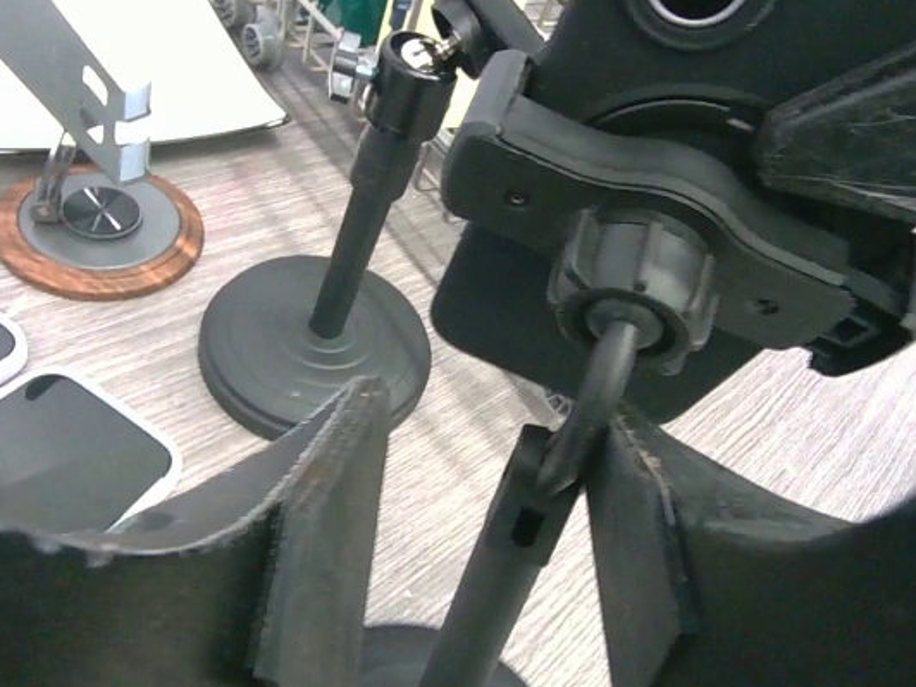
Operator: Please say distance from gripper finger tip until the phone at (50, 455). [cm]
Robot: ~19.9 centimeters
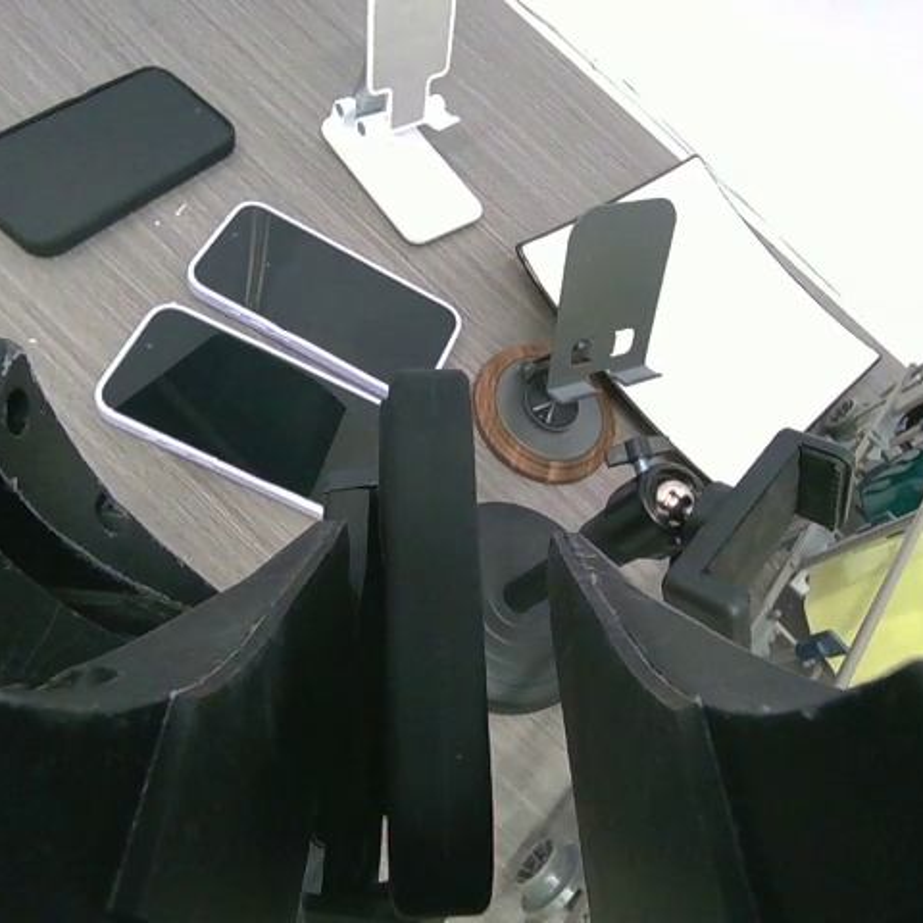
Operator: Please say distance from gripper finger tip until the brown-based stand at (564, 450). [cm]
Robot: ~30.6 centimeters
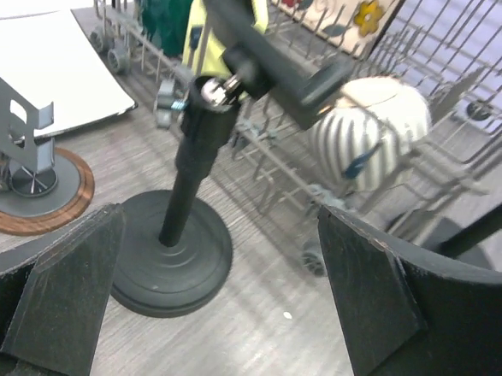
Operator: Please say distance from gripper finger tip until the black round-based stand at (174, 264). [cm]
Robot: ~12.9 centimeters
